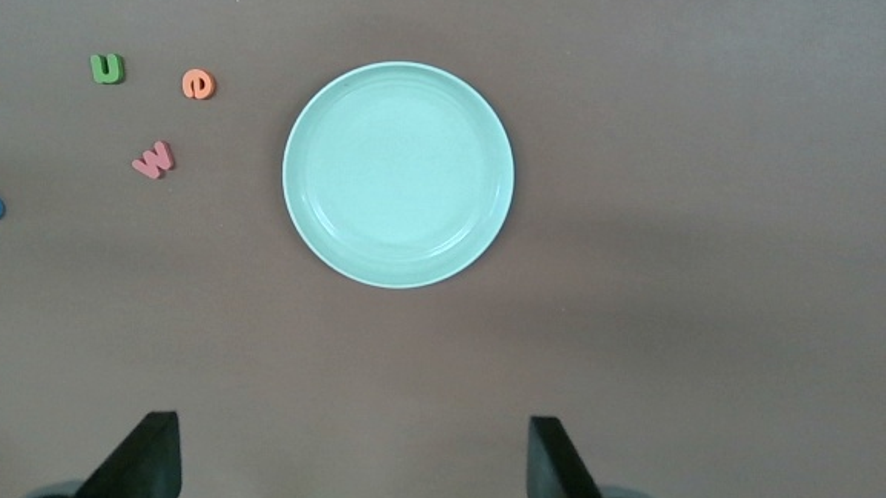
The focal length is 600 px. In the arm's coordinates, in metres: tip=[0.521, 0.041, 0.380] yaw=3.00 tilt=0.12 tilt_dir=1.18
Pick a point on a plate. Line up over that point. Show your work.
Plate: at (400, 160)
Where the gripper would land: (394, 180)
Error right in the picture ≈ 0.005 m
Error up in the picture ≈ 0.018 m
Picture right, in the arm's axes = (cos(yaw), sin(yaw)) = (cos(3.00), sin(3.00)) = (-0.990, 0.141)
Picture up, in the arm's axes = (-sin(yaw), cos(yaw)) = (-0.141, -0.990)
Move = error right × picture right + error up × picture up = 0.005 × (-0.990, 0.141) + 0.018 × (-0.141, -0.990) = (-0.007, -0.017) m
Goal = tip + move = (0.521, 0.041) + (-0.007, -0.017) = (0.514, 0.024) m
Length of the move = √((-0.007)² + (-0.017)²) = 0.018 m
Lined up before the move (within 0.02 m)? 0.018 < 0.02, so yes
